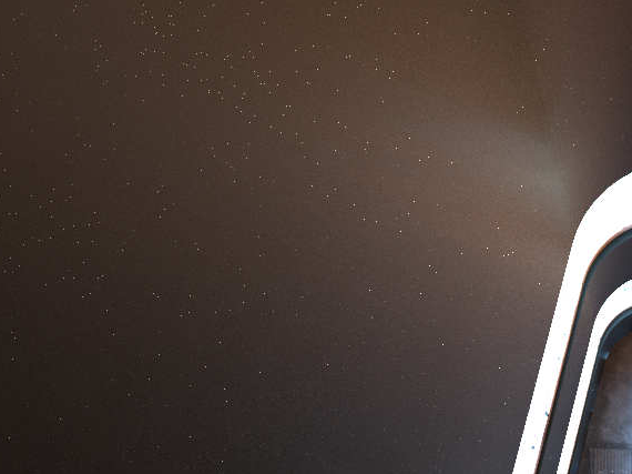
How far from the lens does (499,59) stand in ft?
7.95

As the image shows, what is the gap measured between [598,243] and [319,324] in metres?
4.96

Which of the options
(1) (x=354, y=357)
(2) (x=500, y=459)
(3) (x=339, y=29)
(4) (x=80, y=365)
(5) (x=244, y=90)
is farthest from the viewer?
(2) (x=500, y=459)

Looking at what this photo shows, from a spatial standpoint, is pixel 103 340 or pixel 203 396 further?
pixel 203 396

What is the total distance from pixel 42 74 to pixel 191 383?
0.54 meters

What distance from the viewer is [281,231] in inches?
55.7

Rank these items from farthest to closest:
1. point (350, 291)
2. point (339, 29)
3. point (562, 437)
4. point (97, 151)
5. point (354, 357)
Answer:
point (562, 437) → point (354, 357) → point (350, 291) → point (339, 29) → point (97, 151)

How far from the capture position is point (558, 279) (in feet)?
15.5

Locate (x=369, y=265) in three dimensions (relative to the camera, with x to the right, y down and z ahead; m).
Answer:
(0.10, 0.05, 1.85)

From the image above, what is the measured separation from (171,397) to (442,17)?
993 millimetres

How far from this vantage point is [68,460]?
106 cm

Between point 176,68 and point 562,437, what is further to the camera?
point 562,437

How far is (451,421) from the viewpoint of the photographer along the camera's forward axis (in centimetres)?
300

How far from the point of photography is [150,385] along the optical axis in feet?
3.87

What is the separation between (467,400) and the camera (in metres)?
3.16

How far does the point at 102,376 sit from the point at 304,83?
499 mm

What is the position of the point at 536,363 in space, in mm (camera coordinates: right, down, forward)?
(1051, 601, 4665)

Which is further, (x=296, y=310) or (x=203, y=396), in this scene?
(x=296, y=310)

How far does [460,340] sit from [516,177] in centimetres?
56

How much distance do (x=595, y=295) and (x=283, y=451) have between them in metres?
5.79

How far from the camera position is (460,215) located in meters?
2.45

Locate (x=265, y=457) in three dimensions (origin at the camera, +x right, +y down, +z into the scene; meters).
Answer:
(-0.08, 0.34, 1.60)

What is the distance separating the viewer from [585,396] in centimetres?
929
